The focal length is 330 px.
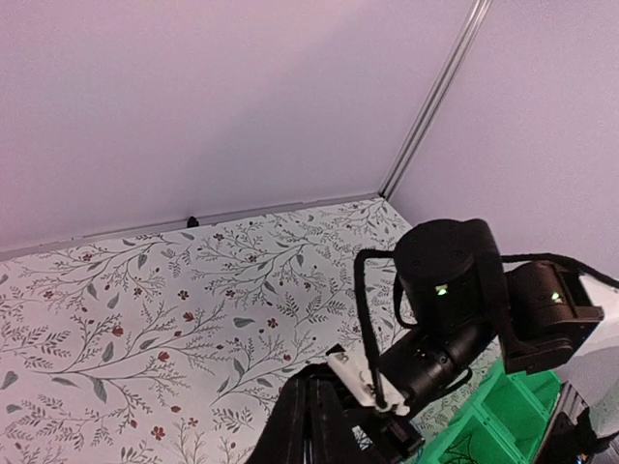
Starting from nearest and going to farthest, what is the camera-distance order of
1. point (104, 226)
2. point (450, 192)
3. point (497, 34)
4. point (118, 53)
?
1. point (118, 53)
2. point (104, 226)
3. point (497, 34)
4. point (450, 192)

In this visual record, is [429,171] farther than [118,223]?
Yes

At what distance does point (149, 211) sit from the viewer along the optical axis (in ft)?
1.782

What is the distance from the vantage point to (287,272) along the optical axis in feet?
1.898

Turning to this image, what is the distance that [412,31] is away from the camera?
0.576m

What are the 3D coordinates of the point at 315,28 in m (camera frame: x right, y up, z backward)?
(0.015, 0.325, -0.472)

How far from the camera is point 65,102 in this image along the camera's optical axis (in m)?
0.335

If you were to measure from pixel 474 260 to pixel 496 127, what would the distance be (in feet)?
2.075

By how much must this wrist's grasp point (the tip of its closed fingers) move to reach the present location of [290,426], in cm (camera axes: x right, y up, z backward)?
(-0.4, 0.5, 2.6)

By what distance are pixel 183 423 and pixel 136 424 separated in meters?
0.057

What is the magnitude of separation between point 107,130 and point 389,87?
56.0cm

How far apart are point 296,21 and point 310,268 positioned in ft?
1.398

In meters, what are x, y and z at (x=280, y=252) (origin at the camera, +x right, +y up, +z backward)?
(-0.047, -0.047, -0.609)

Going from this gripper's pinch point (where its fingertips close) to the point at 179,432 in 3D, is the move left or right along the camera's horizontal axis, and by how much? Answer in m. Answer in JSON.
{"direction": "left", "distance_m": 0.151}

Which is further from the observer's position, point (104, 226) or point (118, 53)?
point (104, 226)

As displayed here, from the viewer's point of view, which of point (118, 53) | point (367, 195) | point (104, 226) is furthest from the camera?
point (367, 195)

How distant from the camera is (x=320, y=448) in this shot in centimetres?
6.1

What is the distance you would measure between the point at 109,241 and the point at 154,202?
0.104 metres

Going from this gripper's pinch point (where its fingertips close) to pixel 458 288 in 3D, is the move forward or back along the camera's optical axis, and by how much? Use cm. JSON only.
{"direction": "forward", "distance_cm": 9.4}

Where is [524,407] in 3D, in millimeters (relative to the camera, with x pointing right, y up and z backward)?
(365, -301, -412)

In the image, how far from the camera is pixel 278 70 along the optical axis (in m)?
0.496

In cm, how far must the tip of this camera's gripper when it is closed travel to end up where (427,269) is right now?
12.8

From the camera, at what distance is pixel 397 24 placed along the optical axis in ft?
1.791

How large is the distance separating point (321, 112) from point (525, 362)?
1.794ft

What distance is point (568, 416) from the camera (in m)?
0.480

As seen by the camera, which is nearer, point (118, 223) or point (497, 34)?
point (118, 223)

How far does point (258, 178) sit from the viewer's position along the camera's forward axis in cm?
64.3
